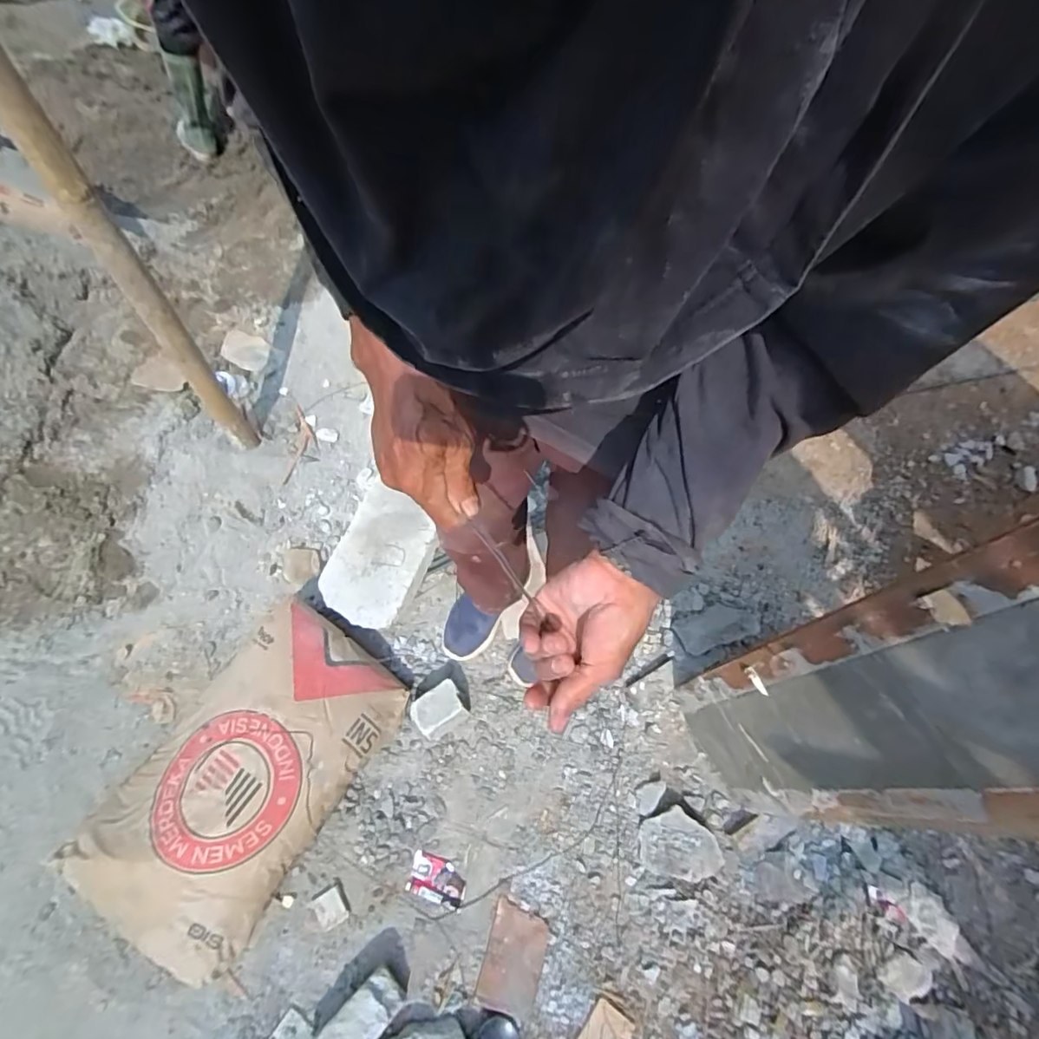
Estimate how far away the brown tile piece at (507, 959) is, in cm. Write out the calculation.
Endpoints: (526, 911), (500, 1011)
True size ≈ 18.9 cm
Size in the image = √((526 − 500)² + (1011 − 911)²) = 103 px
Focal length ≈ 540 px
Depth = focal length × true size ÷ size in the image = 540 × 18.9 ÷ 103 = 99.1 cm
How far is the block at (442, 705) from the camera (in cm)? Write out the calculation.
Endpoints: (413, 724), (460, 692)
True size ≈ 12.1 cm
Size in the image = √((460 − 413)² + (724 − 692)²) = 57 px
Depth = focal length × true size ÷ size in the image = 540 × 12.1 ÷ 57 = 114.6 cm
